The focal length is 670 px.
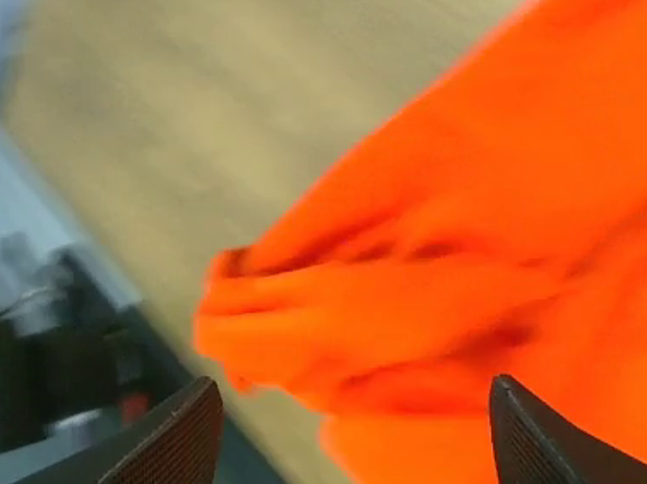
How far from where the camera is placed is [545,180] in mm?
270

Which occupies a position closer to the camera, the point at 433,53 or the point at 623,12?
the point at 623,12

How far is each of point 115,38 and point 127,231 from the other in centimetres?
13.2

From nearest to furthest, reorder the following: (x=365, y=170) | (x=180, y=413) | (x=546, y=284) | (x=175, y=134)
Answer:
(x=180, y=413) < (x=546, y=284) < (x=365, y=170) < (x=175, y=134)

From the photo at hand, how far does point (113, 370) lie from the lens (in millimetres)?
465

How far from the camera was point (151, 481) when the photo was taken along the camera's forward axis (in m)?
0.104

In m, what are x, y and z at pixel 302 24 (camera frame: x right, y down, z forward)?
(-0.011, -0.115, 0.372)

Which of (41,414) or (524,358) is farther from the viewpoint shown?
(41,414)

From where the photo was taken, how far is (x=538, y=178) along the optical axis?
272 millimetres

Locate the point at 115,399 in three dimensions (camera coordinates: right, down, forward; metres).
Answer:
(-0.144, 0.110, 0.471)

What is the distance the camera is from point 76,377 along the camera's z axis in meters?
0.441

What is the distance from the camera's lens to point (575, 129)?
10.34 inches

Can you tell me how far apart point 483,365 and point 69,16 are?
0.407 metres

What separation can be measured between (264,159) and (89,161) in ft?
0.600

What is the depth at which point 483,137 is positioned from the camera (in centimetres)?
28.5

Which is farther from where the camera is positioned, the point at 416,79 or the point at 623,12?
the point at 416,79

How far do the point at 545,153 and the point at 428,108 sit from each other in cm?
5.7

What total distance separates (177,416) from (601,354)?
7.91 inches

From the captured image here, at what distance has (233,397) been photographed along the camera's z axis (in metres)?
0.433

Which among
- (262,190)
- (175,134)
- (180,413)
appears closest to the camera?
(180,413)

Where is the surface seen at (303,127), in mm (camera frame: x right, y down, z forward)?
(-10, -62, 376)

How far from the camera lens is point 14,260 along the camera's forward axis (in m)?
0.610

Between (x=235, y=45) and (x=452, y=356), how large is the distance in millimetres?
227
